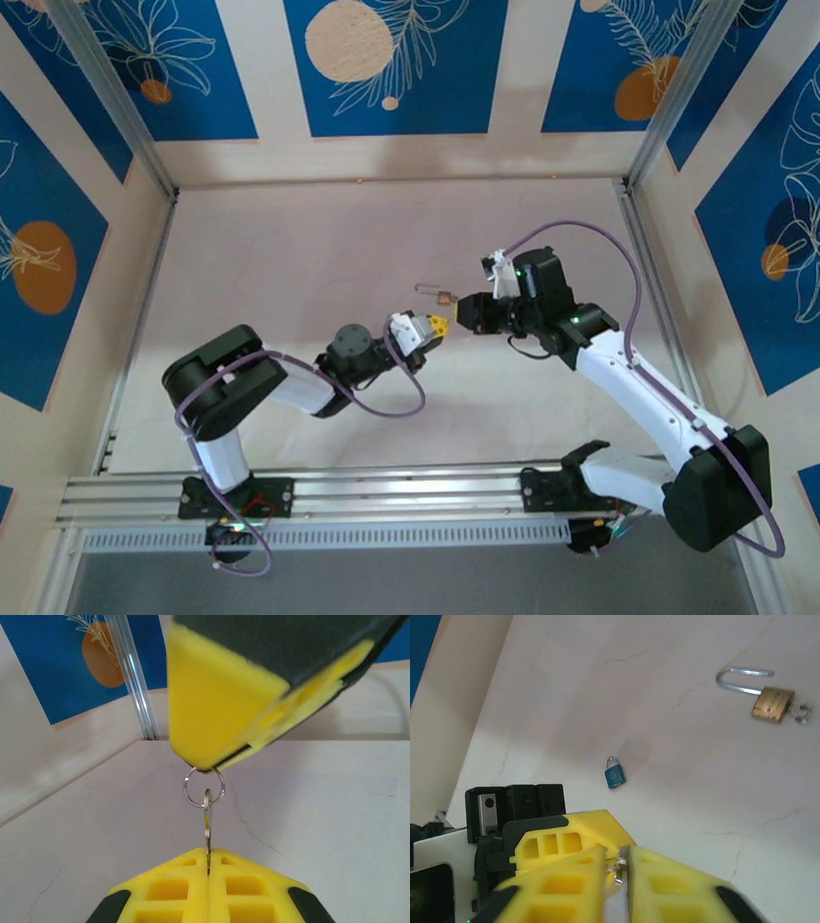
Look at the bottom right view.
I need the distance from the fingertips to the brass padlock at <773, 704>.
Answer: About 218mm.
